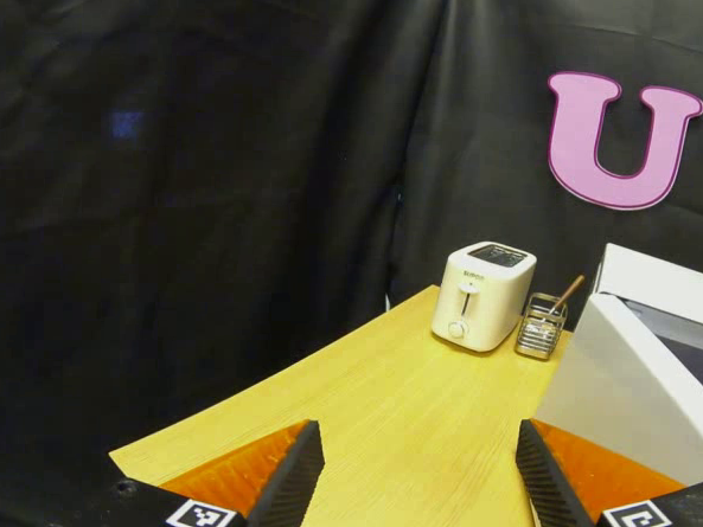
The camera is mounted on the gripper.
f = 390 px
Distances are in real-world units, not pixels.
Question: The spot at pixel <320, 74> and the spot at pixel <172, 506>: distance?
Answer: 70.3 cm

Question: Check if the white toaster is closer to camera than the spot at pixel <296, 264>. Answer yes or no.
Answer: Yes

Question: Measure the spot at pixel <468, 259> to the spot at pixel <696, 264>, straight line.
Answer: 46.3 cm

